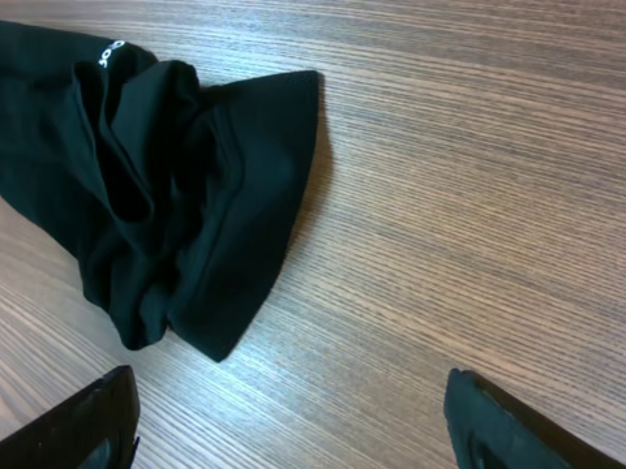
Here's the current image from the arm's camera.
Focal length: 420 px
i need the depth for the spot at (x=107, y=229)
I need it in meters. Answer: 0.300m
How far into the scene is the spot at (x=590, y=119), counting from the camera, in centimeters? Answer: 20.0cm
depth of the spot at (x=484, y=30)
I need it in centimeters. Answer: 21.6cm
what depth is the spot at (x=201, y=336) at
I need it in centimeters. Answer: 27.9cm
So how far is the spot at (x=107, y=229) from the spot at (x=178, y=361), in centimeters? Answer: 11.3cm
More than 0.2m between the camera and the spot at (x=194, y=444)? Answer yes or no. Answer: yes
